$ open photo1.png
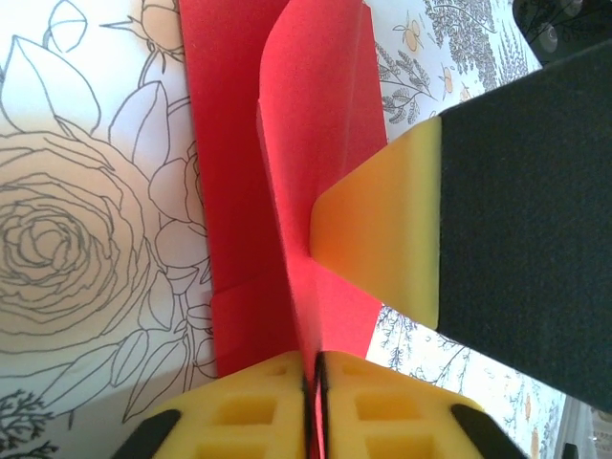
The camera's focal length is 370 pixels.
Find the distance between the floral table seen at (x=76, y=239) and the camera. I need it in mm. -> Close to 68 mm.
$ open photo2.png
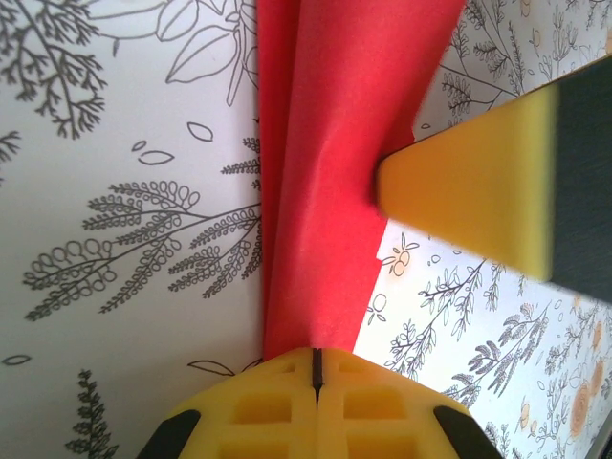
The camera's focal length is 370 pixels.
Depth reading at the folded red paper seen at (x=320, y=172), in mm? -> The depth is 84 mm.
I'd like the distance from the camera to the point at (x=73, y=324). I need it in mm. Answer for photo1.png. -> Close to 66 mm.
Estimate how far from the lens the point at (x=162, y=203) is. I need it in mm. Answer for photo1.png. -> Depth: 80 mm.
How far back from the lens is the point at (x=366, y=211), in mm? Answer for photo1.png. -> Maybe 73 mm.
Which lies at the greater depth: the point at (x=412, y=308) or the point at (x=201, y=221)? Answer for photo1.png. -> I think the point at (x=201, y=221).
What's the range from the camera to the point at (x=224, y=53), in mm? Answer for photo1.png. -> The point at (x=224, y=53) sits about 93 mm away.
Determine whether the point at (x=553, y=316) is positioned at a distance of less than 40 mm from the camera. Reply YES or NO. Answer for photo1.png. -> NO
